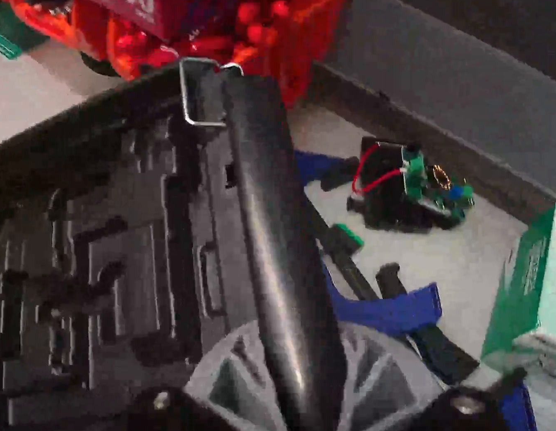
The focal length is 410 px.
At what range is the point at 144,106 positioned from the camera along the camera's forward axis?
0.181 metres

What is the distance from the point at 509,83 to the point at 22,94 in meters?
0.465

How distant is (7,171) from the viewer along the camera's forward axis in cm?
20.9

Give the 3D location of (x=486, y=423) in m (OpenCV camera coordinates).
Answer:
(0.038, 0.039, 0.068)

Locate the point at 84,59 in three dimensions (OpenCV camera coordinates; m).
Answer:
(-0.222, -0.177, 0.448)

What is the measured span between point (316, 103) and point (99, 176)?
1.010 ft

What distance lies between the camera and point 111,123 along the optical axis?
0.188 meters

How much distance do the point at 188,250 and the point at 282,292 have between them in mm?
61

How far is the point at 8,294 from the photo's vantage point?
199 millimetres

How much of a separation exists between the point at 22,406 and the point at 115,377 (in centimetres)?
6.2

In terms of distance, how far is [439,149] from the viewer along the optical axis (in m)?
0.393

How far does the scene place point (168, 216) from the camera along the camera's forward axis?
0.529ft

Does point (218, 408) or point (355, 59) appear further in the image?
point (355, 59)

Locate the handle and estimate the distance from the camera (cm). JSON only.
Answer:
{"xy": [284, 262], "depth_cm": 11.2}

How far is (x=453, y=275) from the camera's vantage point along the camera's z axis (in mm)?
337

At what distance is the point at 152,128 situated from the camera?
180mm

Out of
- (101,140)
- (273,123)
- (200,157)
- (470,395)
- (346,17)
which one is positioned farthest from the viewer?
(346,17)

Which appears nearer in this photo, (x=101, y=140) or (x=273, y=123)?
(x=273, y=123)
